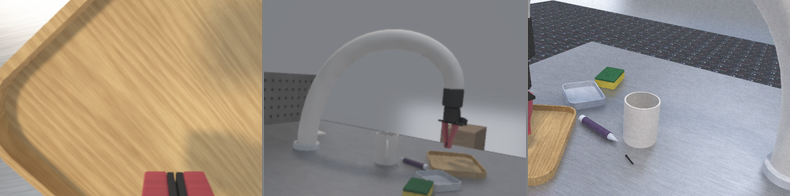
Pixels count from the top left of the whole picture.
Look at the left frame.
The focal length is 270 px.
Verify: the point at (99,124) has smaller depth from the camera than the point at (182,11).
a. No
b. Yes
Answer: a.
Verify: the point at (133,151) has smaller depth from the camera than the point at (175,17).
a. No
b. Yes
Answer: a.
Is it more than 23 cm from the camera to the tray located at (212,93)?
a. No
b. Yes
Answer: a.
I'd like the distance from the camera to the point at (250,98).
a. 3.9 cm
b. 8.5 cm
c. 5.7 cm
d. 12.5 cm
Answer: d.
Quick one: depth of the point at (36,183)?
a. 22.5 cm
b. 7.9 cm
c. 4.7 cm
d. 13.4 cm
Answer: d.
How far does the camera sit from the point at (78,107)?
a. 2.3 cm
b. 13.4 cm
c. 7.4 cm
d. 4.1 cm
Answer: b.
